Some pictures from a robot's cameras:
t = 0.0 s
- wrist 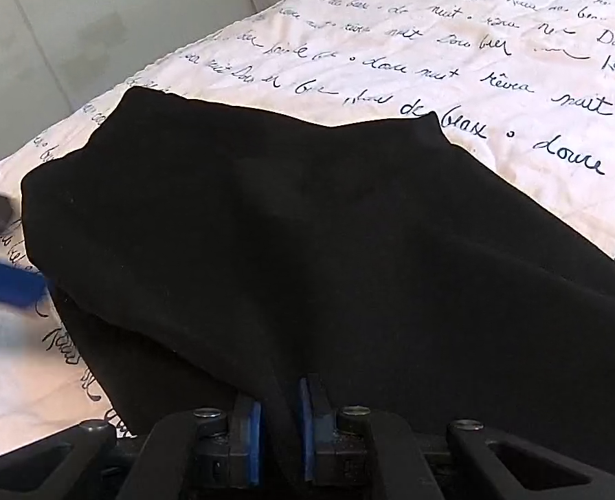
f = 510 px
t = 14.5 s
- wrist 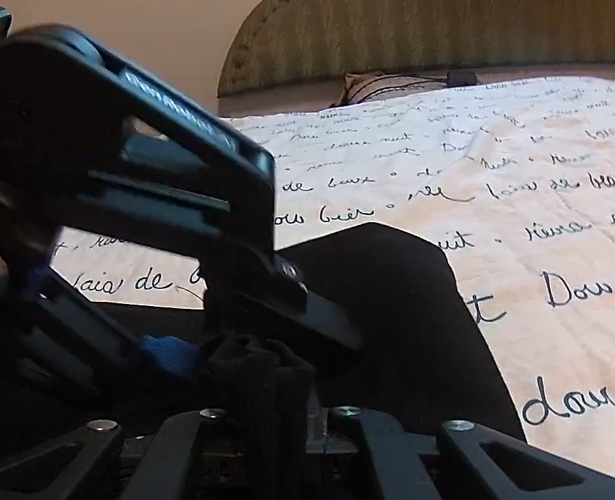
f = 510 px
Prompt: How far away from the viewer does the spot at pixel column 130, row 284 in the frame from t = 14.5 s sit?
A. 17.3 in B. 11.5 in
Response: B. 11.5 in

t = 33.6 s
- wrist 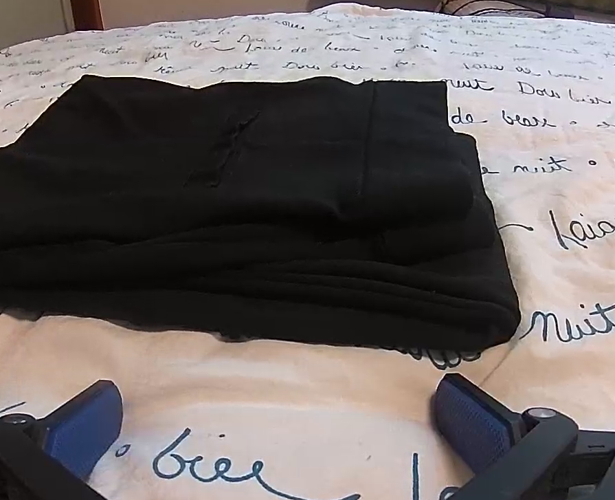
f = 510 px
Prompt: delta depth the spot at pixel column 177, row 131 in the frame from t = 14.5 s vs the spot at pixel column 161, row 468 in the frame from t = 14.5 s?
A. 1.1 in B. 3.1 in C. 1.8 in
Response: C. 1.8 in

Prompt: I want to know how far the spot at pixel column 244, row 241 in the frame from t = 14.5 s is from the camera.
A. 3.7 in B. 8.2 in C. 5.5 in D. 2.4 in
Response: C. 5.5 in

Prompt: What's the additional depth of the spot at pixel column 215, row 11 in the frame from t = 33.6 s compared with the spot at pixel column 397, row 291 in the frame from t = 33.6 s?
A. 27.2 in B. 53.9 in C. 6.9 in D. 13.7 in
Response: B. 53.9 in

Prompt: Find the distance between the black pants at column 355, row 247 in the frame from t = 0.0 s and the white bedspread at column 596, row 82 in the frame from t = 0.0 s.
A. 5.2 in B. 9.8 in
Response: B. 9.8 in

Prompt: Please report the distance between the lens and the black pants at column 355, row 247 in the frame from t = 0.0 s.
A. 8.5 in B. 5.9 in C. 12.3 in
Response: A. 8.5 in

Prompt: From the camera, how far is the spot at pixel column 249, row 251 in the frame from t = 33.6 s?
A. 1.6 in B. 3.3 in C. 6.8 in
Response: C. 6.8 in

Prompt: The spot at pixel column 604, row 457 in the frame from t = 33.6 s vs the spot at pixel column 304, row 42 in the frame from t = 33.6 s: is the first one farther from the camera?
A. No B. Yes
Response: A. No

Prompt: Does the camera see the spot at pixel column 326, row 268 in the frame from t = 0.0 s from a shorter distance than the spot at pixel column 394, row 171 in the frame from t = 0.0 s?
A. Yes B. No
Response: A. Yes

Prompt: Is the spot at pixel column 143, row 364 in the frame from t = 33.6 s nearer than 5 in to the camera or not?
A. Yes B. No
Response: B. No

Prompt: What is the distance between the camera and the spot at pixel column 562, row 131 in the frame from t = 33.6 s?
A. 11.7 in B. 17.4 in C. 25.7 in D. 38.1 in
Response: A. 11.7 in

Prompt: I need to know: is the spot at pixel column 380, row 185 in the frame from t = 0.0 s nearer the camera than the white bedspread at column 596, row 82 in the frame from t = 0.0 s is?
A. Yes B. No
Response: A. Yes

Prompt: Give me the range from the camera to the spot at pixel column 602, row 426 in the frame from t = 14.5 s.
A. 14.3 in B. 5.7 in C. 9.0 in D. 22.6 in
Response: B. 5.7 in

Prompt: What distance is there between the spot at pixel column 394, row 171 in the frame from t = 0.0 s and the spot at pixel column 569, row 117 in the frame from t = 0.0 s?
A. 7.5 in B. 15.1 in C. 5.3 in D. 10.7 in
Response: C. 5.3 in

